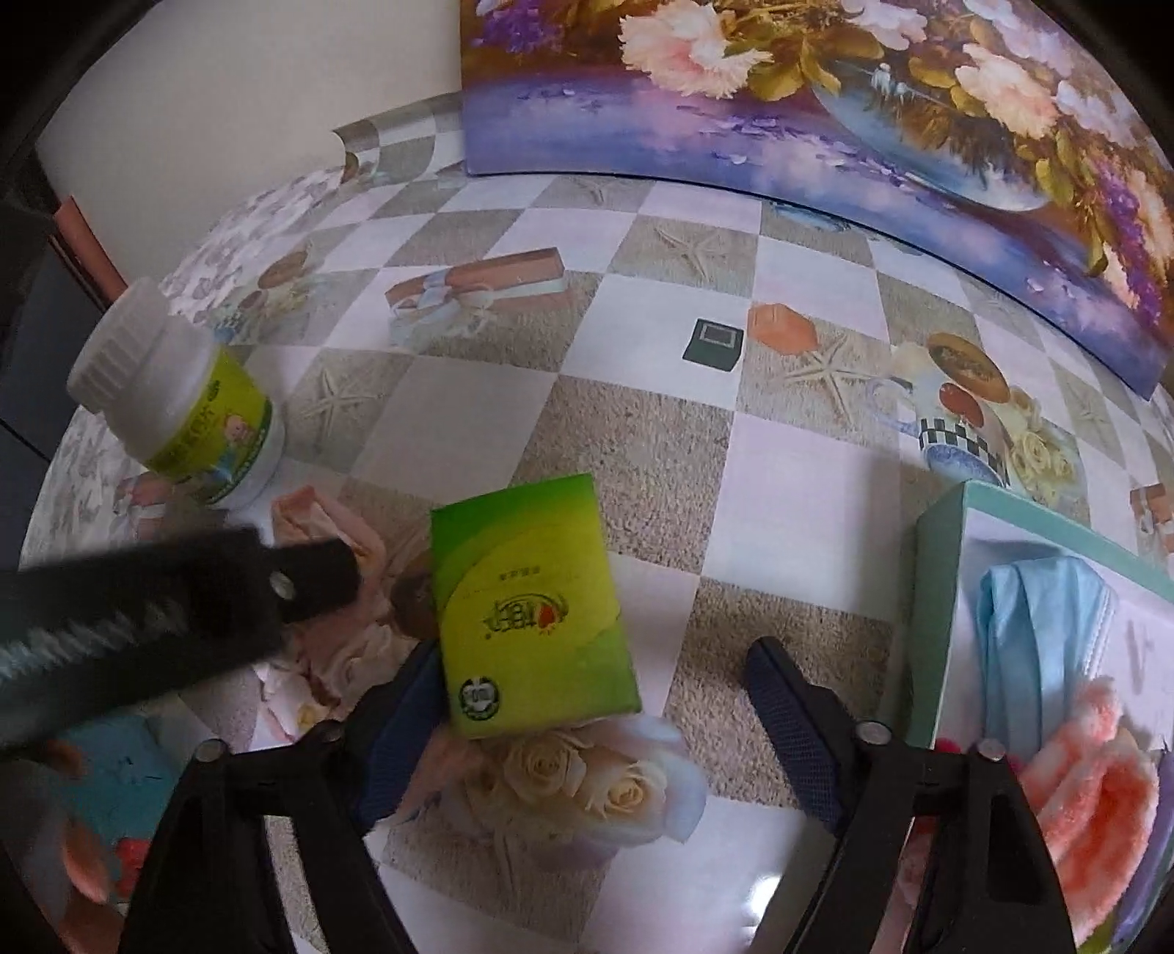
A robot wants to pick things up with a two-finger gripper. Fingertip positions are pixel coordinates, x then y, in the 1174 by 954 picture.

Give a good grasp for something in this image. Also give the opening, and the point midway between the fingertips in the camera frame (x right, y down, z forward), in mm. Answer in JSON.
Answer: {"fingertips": [[423, 635], [656, 588]], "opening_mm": 69, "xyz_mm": [-17, 27, 123]}

